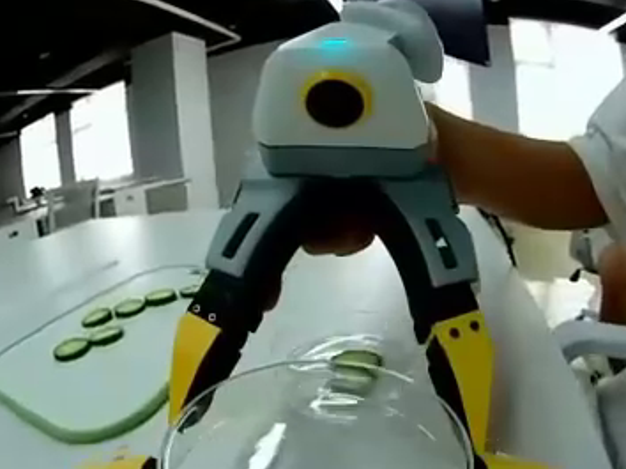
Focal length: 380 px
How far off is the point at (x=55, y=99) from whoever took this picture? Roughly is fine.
4.8 m.
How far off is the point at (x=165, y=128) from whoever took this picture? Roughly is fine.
4.1 m.
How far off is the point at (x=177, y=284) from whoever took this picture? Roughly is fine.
0.4 m.
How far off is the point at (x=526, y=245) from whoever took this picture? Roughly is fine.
3.2 m.
